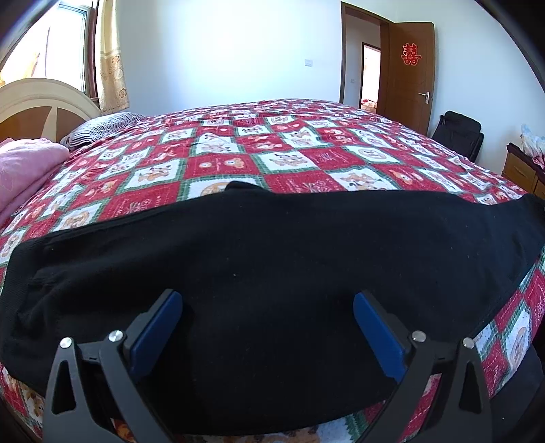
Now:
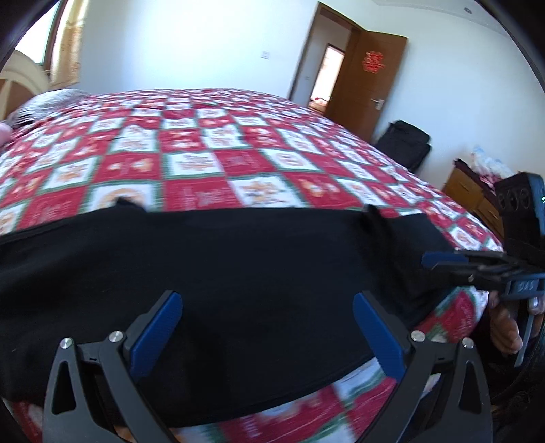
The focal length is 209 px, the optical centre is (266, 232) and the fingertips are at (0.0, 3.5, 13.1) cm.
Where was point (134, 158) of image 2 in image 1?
[222, 158]
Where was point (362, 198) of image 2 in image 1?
[444, 185]
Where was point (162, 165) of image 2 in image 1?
[255, 163]
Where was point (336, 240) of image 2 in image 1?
[446, 219]
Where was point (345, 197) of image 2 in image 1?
[431, 184]
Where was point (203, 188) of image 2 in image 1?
[306, 180]
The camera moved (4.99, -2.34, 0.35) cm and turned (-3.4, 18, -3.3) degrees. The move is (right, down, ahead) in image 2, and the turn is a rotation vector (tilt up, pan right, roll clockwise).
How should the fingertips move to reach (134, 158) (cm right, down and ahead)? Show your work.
Match in image 1: (222, 158)
Lens distortion: too large to triangulate
Estimated depth ≈ 24.4 cm
Right of the camera ≈ -19.1 cm
Down from the camera ≈ -10.6 cm
From the fingertips = (right, down, depth) - fingertips = (-19.1, -10.6, 24.4) - (0.0, 3.5, 13.1) = (-19.1, -14.1, 11.3) cm
Would closing now pinch that exact spot? no
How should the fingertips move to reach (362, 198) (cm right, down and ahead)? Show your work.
Match in image 1: (444, 185)
Lens distortion: too large to triangulate
Estimated depth ≈ 31.5 cm
Right of the camera ≈ 15.9 cm
Down from the camera ≈ -5.7 cm
From the fingertips = (right, down, depth) - fingertips = (15.9, -5.7, 31.5) - (0.0, 3.5, 13.1) = (15.9, -9.2, 18.4) cm
Would closing now pinch that exact spot? no
